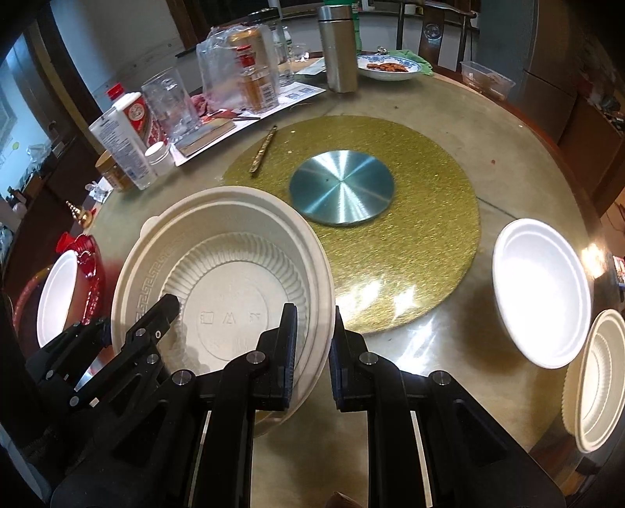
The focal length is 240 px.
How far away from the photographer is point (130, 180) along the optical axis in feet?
1.103

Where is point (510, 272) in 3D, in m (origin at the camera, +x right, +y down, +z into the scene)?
(0.175, 0.016, 0.155)

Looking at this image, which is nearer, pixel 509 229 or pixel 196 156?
pixel 509 229

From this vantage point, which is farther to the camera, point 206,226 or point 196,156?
point 196,156

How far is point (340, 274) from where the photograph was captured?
0.713 ft

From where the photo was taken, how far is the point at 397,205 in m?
0.244

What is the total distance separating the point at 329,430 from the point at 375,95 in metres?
0.557

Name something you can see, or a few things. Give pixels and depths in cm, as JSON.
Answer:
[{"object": "gold mat", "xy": [391, 254], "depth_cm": 21.9}]

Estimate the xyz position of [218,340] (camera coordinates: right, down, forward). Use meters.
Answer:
(-0.061, 0.057, 0.146)

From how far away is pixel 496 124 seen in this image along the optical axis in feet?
1.104

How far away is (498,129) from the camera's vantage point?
0.327 meters

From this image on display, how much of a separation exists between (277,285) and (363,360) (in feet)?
0.293

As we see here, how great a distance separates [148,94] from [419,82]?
1.960 feet

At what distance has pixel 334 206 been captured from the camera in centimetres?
25.0

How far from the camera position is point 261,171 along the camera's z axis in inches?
11.90

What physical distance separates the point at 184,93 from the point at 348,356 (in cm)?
47.0

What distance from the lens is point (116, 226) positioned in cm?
34.8

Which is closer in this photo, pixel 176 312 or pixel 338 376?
pixel 338 376
